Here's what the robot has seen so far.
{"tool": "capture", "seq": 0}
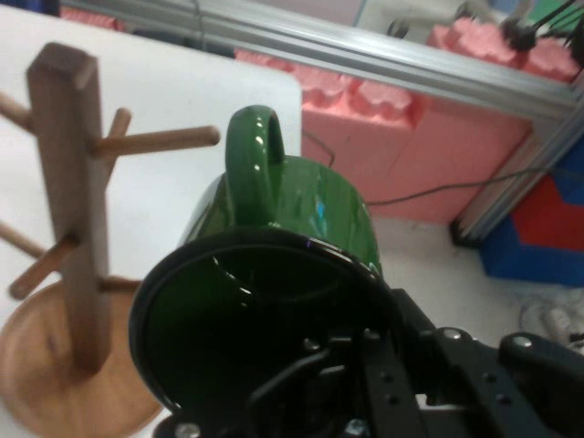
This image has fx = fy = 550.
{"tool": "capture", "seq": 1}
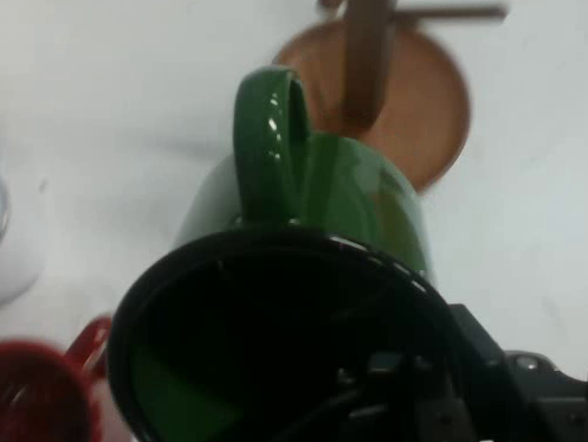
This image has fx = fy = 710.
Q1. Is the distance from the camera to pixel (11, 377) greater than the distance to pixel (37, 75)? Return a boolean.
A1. false

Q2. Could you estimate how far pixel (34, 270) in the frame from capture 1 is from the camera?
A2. approx. 0.506 m

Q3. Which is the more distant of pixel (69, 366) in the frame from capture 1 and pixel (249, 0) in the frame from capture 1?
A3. pixel (249, 0) in the frame from capture 1

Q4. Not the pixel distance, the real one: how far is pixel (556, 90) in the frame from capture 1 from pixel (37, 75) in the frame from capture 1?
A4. approx. 0.398 m

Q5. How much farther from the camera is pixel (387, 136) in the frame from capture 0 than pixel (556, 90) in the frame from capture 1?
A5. 0.756 m

